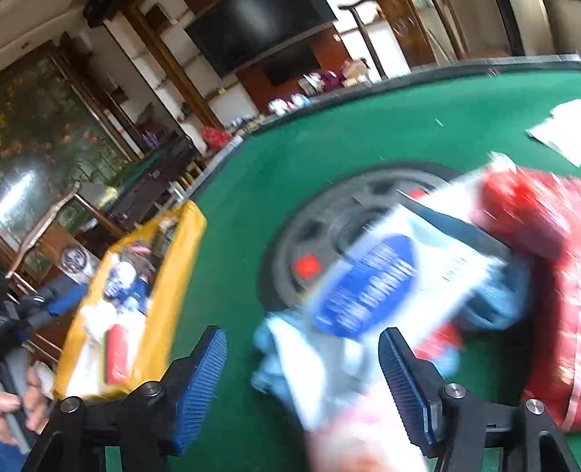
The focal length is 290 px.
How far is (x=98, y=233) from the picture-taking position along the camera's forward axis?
179.8cm

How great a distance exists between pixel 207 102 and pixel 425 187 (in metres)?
3.12

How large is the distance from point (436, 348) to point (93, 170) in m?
3.56

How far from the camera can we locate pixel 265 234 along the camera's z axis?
34.6 cm

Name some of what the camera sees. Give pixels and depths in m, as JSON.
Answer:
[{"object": "table", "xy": [472, 108], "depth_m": 0.326}, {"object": "white pack", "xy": [400, 275], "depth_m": 0.138}]

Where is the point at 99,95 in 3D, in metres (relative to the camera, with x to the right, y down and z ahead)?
(-2.346, -1.784, 2.758)

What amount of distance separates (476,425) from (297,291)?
206 millimetres

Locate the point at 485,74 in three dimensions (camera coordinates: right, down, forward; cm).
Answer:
(34.4, -30.4, 38.5)

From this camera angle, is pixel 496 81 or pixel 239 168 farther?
pixel 239 168

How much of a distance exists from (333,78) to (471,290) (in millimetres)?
2413

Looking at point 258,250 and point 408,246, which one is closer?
point 408,246

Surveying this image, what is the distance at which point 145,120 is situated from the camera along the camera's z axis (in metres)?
3.18

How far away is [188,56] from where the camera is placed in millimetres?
2457

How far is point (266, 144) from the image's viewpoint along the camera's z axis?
61.0cm

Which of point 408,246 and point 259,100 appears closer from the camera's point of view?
point 408,246

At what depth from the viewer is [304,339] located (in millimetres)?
164

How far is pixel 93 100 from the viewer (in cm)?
269.1

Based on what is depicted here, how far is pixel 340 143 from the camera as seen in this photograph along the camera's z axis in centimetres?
43.1
